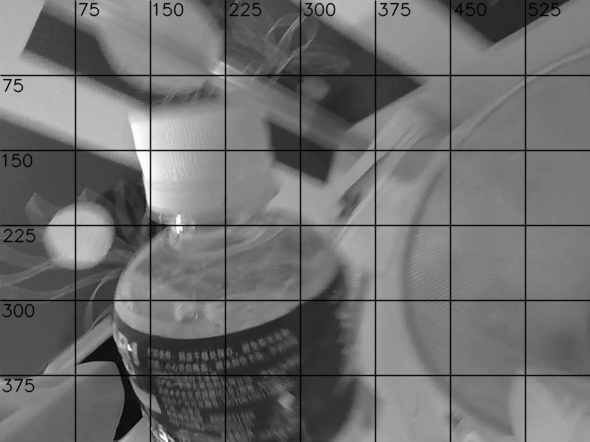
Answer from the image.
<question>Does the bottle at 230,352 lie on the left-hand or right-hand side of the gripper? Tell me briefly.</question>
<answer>Relative to the gripper, the bottle at 230,352 is on the left.</answer>
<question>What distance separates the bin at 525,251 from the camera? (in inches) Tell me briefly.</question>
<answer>The camera is separated from the bin at 525,251 by 15.9 in.</answer>
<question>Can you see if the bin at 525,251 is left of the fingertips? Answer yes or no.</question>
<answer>No</answer>
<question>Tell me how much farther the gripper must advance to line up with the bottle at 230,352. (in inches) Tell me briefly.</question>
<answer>The gripper's remaining advance to be level with the bottle at 230,352 is 0.6 in.</answer>
